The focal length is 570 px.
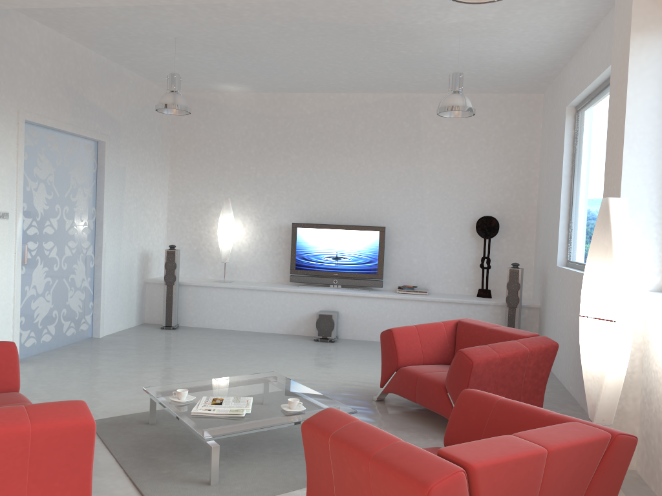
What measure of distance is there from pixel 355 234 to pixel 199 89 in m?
3.20

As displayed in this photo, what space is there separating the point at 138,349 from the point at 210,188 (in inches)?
118

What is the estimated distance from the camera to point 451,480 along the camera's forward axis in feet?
6.27

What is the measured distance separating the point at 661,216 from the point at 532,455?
238 cm

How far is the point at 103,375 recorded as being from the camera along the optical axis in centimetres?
553

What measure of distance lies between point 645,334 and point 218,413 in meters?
2.82

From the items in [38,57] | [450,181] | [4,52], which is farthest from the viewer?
[450,181]

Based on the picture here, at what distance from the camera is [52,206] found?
20.9 ft

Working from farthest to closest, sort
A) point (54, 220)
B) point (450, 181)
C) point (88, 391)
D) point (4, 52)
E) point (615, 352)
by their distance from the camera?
point (450, 181) → point (54, 220) → point (4, 52) → point (88, 391) → point (615, 352)

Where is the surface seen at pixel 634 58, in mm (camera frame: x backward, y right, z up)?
(-3744, 1982, 1239)

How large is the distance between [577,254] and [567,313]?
2.24 feet

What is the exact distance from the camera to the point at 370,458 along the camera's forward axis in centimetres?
217

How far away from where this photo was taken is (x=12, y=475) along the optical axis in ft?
7.81

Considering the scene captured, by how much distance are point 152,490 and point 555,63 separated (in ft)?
19.6

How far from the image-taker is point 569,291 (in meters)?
5.86

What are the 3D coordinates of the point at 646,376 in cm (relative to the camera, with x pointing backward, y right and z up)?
(-371, 204, -83)

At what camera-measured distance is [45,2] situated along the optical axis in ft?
15.8

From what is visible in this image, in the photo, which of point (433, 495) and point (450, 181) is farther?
point (450, 181)

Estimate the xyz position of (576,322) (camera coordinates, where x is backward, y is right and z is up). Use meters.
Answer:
(-5.54, 2.37, -0.72)

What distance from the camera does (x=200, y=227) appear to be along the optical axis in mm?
8855

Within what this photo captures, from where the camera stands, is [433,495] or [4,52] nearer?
[433,495]

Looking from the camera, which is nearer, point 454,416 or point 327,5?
point 454,416

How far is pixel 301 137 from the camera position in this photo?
28.0ft
